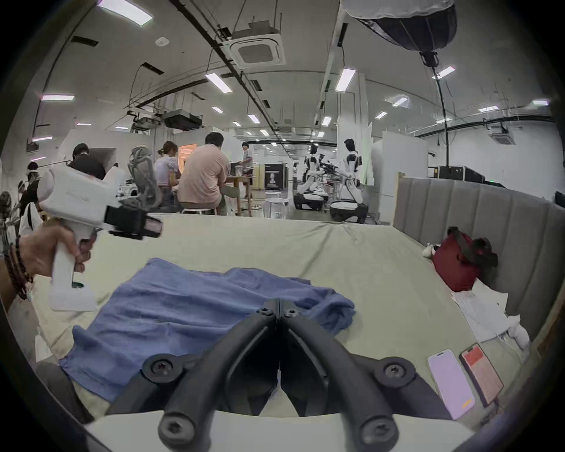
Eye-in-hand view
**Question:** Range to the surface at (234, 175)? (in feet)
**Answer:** 7 ft.

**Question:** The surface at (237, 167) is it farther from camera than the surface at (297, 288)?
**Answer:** Yes.

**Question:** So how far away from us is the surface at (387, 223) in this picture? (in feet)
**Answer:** 9 ft.

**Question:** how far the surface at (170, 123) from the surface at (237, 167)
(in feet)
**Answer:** 20 ft.

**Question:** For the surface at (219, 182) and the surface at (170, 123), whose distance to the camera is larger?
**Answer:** The surface at (170, 123).

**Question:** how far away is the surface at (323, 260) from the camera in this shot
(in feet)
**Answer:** 2 ft.

